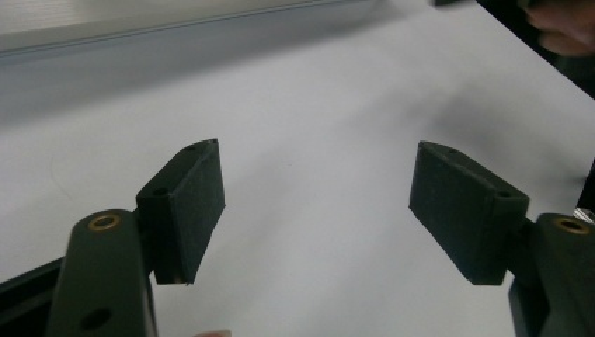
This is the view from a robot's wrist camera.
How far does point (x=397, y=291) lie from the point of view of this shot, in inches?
~6.9in

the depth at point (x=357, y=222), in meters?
~0.190m

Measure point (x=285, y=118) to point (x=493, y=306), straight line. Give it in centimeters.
~18.4cm

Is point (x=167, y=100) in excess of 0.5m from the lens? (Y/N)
N

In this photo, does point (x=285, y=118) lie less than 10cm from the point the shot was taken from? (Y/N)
N

